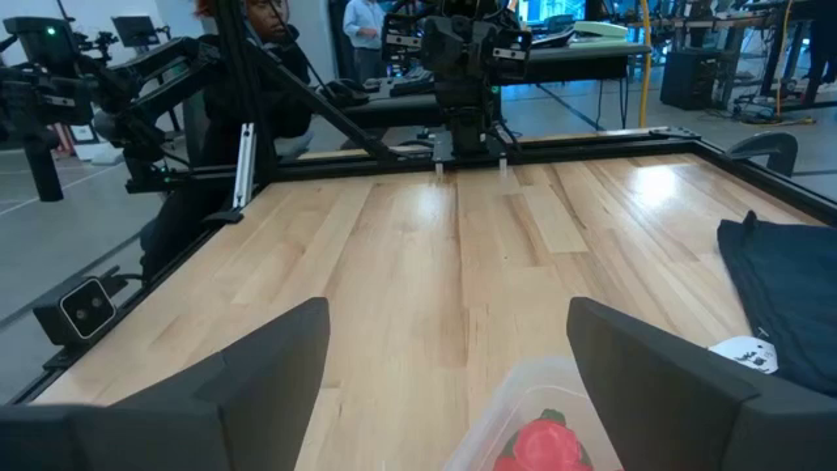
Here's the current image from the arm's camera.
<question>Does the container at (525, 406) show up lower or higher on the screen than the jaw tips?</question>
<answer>lower</answer>
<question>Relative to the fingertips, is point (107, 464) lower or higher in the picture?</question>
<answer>lower</answer>
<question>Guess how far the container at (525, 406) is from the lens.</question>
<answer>0.226 m</answer>
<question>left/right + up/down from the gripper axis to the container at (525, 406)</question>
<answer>right 0.048 m / down 0.108 m</answer>
